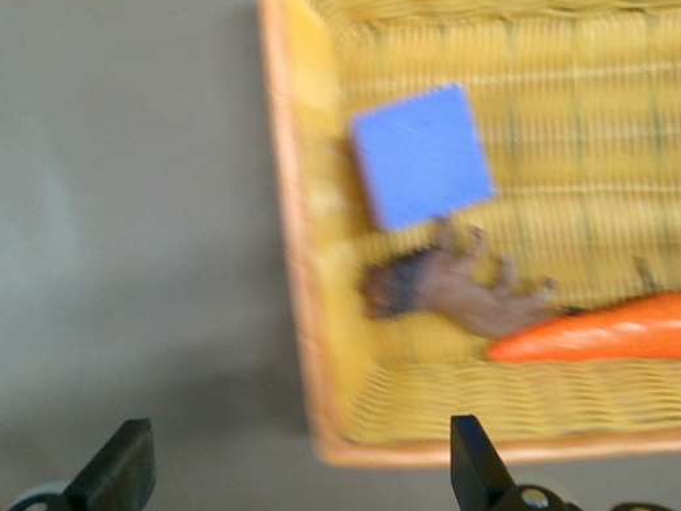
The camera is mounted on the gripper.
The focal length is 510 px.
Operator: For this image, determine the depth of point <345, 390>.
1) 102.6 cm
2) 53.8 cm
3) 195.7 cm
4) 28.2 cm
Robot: 4
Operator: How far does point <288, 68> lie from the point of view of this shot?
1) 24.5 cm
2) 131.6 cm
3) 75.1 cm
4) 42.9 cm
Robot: 1
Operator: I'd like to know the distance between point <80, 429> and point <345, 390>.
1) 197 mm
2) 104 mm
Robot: 1
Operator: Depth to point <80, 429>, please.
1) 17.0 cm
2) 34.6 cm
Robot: 2
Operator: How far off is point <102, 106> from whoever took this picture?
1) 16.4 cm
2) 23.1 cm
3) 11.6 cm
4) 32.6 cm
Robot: 4
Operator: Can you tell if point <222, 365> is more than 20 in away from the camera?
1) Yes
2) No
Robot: 2
